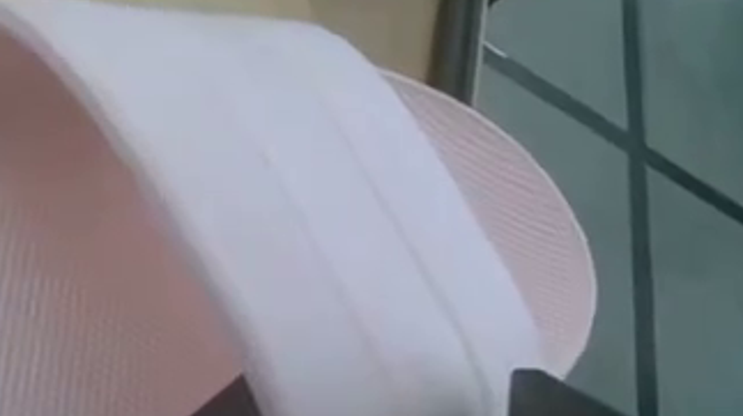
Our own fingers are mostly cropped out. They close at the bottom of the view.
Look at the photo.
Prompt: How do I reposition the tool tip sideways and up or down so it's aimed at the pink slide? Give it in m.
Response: It needs 0.015 meters left and 0.032 meters up.

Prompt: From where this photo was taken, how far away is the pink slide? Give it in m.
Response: About 0.095 meters.

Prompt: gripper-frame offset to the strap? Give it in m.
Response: It needs 0.018 meters left, 0.041 meters up and 0.008 meters forward.

